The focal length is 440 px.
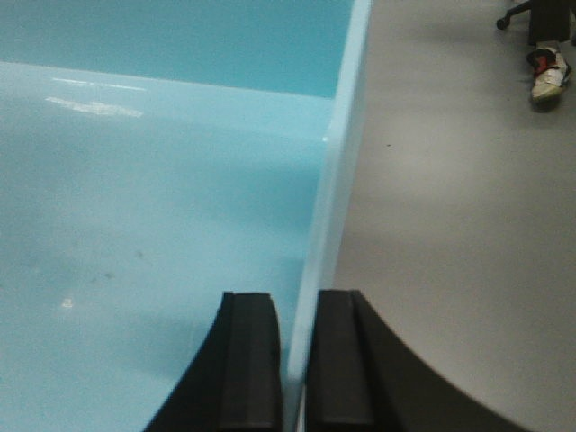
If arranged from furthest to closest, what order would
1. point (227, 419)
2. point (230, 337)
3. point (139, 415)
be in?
point (139, 415) > point (230, 337) > point (227, 419)

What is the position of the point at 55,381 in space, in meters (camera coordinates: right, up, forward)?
(-0.106, -0.082, 0.205)

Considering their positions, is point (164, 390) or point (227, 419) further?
point (164, 390)

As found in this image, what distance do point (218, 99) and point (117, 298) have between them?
0.110m

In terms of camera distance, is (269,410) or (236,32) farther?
(236,32)

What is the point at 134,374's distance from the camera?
8.08 inches

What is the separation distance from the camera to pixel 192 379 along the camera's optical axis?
80 millimetres

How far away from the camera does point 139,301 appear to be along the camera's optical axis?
21.4 cm

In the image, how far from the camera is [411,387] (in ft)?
0.240

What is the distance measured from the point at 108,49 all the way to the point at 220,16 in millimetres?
67

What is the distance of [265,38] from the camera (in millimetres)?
201

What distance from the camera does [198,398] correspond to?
2.94 inches

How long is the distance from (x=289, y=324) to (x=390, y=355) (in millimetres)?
113

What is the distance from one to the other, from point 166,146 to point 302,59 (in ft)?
0.261

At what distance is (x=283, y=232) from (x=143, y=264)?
0.229 ft

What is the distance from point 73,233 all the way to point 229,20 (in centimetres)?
12.8

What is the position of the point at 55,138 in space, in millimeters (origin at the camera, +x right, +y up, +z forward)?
(-119, 33, 230)

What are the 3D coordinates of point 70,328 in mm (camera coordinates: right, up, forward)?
(-103, -60, 214)

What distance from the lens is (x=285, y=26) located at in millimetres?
192

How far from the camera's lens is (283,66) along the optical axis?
213mm

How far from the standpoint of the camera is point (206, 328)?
209 millimetres

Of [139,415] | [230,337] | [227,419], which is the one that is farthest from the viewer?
[139,415]
